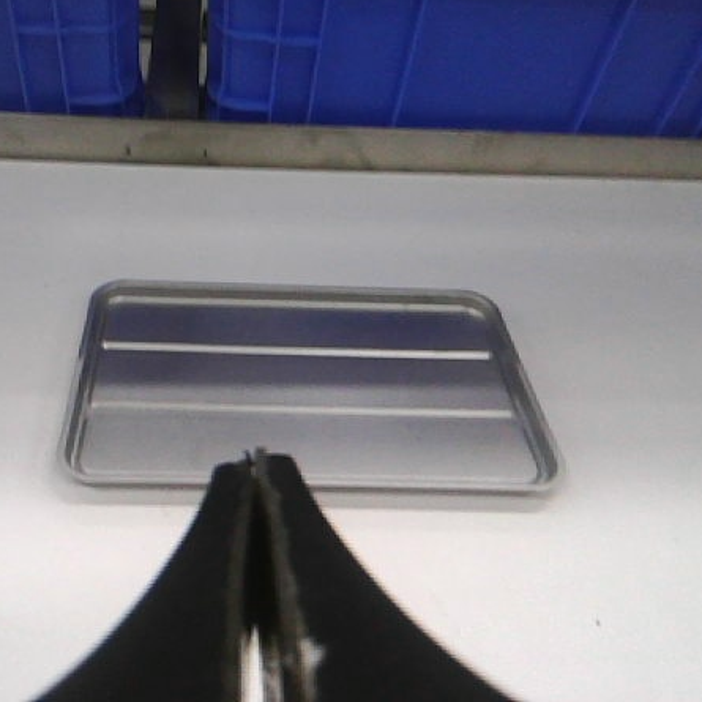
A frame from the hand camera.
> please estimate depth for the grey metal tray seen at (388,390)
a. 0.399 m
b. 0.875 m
a
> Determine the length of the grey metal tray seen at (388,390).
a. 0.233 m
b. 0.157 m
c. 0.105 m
a
